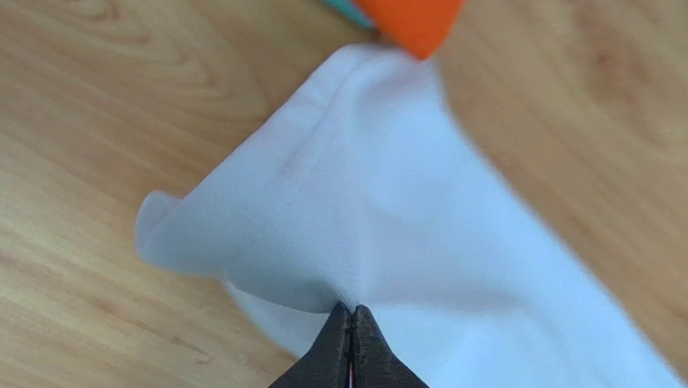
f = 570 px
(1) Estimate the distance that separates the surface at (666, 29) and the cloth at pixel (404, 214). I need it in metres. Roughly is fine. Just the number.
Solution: 0.27
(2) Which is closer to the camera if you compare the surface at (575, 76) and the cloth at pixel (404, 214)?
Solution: cloth at pixel (404, 214)
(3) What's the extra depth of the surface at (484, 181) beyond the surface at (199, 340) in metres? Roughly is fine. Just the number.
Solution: 0.07
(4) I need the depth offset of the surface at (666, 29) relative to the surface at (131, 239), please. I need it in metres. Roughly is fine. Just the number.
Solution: 0.16
